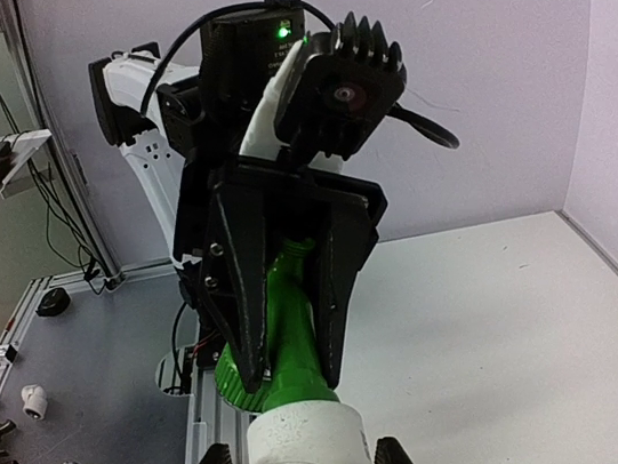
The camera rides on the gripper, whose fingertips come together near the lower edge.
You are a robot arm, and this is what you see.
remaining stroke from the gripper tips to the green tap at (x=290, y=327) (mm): 59
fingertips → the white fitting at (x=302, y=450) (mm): 5
